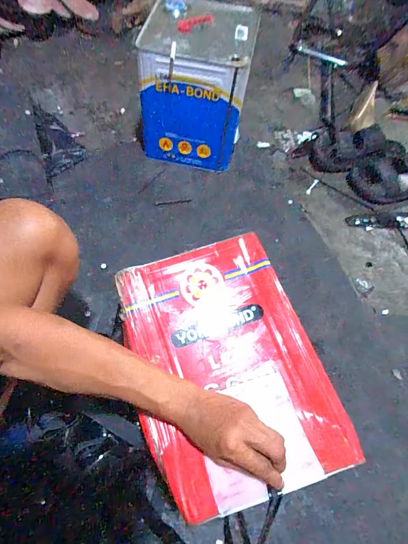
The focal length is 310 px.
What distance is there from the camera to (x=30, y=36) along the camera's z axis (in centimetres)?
107.6

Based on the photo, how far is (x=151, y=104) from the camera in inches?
29.74

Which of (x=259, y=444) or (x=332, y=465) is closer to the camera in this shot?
(x=259, y=444)

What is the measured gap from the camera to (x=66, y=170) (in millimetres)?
845

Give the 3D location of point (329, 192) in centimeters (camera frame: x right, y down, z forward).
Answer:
(33.1, -20.1, 87.1)

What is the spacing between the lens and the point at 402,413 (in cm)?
61.2

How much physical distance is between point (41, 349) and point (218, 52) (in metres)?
0.645

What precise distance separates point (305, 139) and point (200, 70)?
0.418m

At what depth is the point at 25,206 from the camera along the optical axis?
34.9cm

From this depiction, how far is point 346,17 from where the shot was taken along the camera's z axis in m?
1.194

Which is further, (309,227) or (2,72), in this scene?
(2,72)

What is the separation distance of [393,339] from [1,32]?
1.475 m

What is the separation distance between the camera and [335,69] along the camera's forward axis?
3.808 feet

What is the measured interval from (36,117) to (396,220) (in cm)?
102.0

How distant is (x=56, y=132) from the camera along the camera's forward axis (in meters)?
0.849

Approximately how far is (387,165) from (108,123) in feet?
2.640

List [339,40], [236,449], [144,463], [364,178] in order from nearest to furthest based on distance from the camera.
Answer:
1. [236,449]
2. [144,463]
3. [364,178]
4. [339,40]

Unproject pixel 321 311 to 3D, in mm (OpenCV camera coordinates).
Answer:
(257, 97, 688)

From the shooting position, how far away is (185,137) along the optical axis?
2.613 ft

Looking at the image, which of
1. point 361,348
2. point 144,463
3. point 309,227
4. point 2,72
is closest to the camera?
point 144,463

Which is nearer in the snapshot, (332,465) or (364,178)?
(332,465)

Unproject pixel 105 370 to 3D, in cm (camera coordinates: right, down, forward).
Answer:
(-11.4, 11.6, 33.4)

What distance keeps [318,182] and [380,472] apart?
0.688 metres
